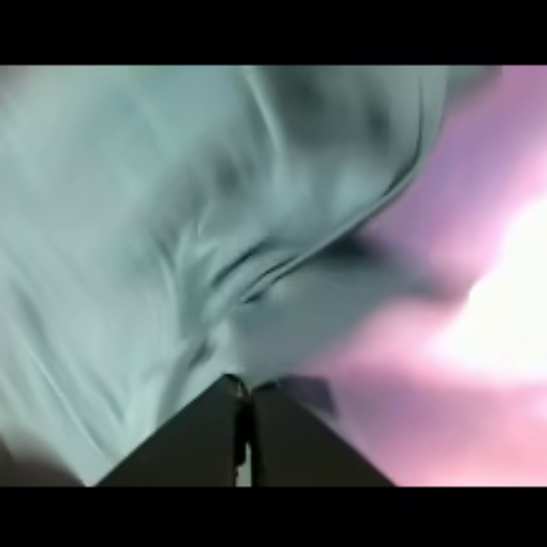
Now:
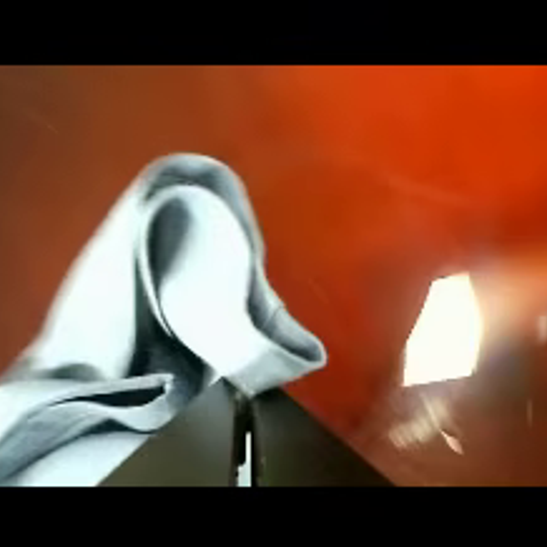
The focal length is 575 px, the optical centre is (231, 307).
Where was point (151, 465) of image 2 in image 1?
on the gripper
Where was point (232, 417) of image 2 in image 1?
on the gripper
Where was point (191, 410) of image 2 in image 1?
on the gripper
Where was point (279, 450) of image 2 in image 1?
on the gripper
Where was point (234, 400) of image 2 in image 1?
on the gripper
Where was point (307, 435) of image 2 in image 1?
on the gripper
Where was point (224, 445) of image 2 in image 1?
on the gripper
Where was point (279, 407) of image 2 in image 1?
on the gripper
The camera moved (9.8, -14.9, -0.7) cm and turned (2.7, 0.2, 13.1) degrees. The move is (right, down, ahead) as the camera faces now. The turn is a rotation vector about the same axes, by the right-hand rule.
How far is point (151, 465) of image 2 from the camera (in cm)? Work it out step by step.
Match in image 1: it moves with the camera, so can't triangulate
Estimated depth ≈ 10.5 cm
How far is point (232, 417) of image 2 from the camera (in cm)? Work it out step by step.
Match in image 1: it moves with the camera, so can't triangulate
Estimated depth ≈ 13.0 cm
